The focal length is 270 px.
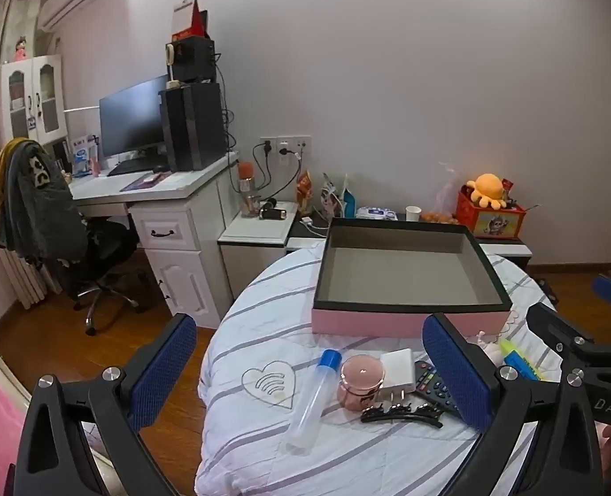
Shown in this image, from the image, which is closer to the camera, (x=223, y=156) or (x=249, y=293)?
(x=249, y=293)

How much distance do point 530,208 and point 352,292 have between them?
1.48m

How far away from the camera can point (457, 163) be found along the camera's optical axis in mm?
1152

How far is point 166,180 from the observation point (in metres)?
0.96

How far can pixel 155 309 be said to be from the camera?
4.448 ft

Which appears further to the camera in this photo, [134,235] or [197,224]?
[134,235]

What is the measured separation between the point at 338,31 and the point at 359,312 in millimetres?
1204

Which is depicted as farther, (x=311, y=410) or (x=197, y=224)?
(x=197, y=224)

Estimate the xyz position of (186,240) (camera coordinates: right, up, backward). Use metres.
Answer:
(-0.450, 0.025, -0.962)

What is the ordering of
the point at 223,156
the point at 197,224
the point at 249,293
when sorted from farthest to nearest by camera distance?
the point at 223,156, the point at 197,224, the point at 249,293

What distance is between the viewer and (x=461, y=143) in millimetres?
1097

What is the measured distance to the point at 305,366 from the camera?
311 mm

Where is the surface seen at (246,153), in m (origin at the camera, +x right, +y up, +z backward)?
(-0.297, 0.473, -1.297)

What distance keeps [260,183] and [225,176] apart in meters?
0.23

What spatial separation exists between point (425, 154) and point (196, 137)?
102.8 cm

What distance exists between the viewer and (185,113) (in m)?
0.90

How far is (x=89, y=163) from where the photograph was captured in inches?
52.87

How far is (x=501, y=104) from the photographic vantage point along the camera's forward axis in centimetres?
94.8

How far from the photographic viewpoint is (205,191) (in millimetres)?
1015

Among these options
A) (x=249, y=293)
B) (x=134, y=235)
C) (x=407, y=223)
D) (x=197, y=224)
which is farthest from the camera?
(x=134, y=235)

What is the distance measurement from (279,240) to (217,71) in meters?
0.90

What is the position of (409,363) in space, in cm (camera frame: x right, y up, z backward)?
(11.7, -13.2, -27.4)

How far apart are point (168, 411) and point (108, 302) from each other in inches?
35.90
